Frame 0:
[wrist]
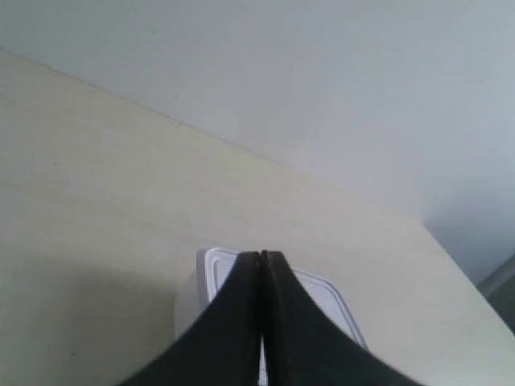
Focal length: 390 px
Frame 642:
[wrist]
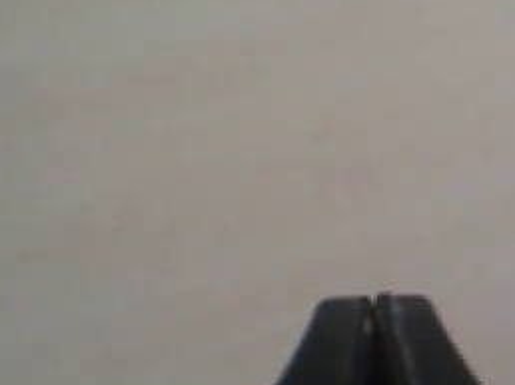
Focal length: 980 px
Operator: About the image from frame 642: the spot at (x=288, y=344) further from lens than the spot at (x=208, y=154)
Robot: No
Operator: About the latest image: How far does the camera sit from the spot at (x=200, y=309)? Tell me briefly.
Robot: Its depth is about 34.5 cm.
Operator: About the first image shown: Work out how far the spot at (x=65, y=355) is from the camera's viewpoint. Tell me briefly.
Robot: Looks like 28.5 cm.
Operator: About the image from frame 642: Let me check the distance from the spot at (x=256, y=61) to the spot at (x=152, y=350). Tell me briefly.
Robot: 16.8 cm or so.
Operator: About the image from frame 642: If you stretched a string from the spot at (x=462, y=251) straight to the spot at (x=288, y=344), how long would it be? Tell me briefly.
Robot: About 7.5 cm, straight-line.
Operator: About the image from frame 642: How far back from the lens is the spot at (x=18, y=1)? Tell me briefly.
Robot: Looks like 49.8 cm.
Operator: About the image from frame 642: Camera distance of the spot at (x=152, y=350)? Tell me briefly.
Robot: It's roughly 33.4 cm from the lens.
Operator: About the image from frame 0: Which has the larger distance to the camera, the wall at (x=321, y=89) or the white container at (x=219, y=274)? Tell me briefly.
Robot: The wall.
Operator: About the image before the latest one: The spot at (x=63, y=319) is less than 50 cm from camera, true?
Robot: Yes
